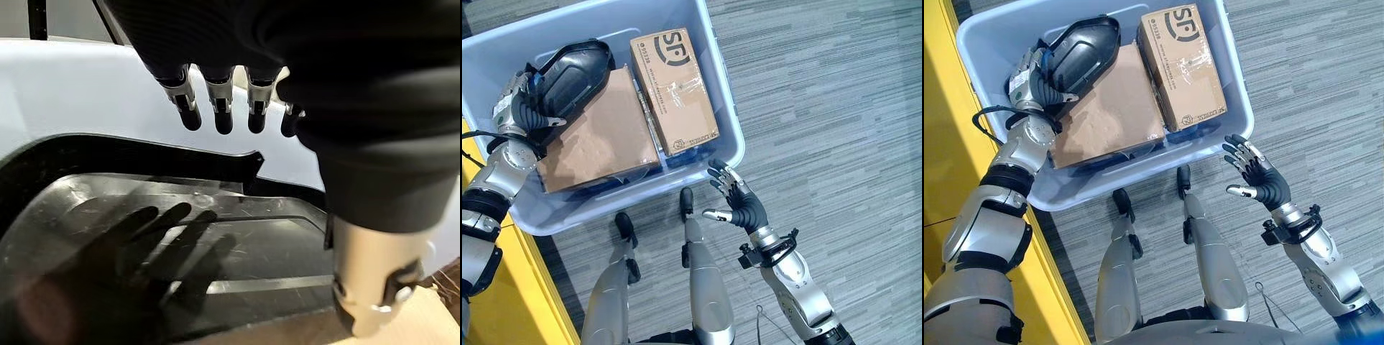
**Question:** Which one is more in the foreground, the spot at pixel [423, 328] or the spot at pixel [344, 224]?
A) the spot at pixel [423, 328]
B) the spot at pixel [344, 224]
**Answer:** B

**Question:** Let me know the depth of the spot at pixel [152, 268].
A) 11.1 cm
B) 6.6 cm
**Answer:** A

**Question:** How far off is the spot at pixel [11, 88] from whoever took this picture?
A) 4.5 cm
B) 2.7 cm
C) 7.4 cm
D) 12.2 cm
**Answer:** D

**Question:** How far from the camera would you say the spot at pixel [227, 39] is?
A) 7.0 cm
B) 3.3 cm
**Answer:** A

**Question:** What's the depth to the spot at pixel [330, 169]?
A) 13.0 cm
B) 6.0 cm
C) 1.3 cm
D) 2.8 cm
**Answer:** B

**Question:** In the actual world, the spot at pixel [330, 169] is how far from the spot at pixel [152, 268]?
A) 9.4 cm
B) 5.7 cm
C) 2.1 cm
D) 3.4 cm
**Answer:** A

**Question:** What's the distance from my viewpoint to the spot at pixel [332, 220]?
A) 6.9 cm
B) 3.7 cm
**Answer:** A

